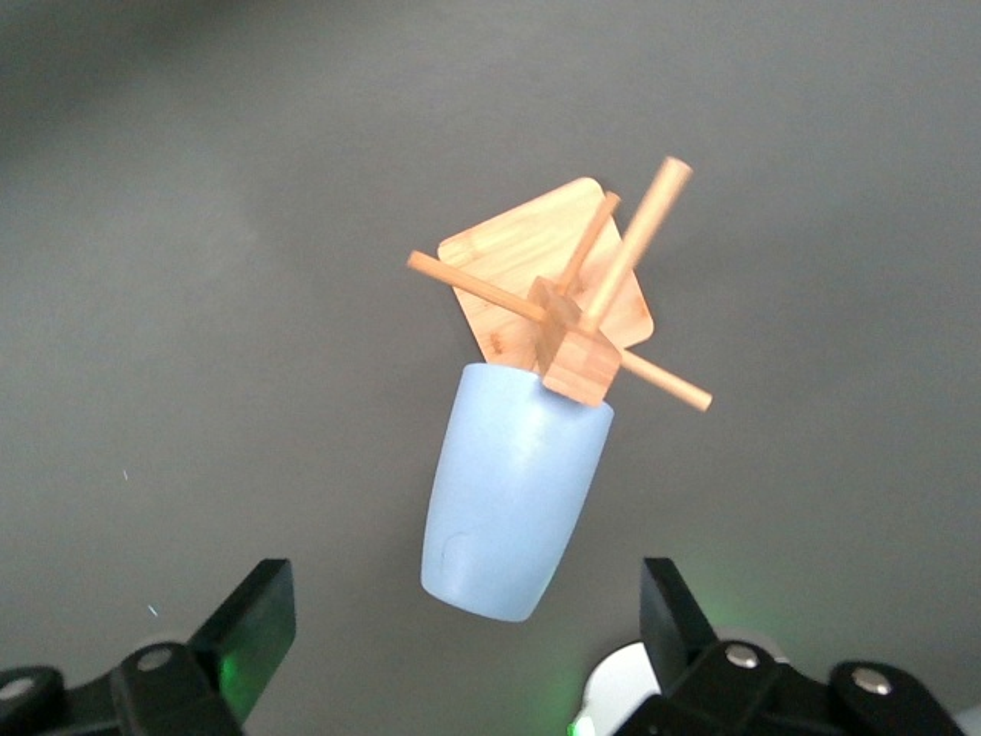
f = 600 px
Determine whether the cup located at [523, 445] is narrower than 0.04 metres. No.
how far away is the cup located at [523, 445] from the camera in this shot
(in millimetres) Estimated at 242 millimetres.
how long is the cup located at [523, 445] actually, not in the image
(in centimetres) around 9.9 centimetres
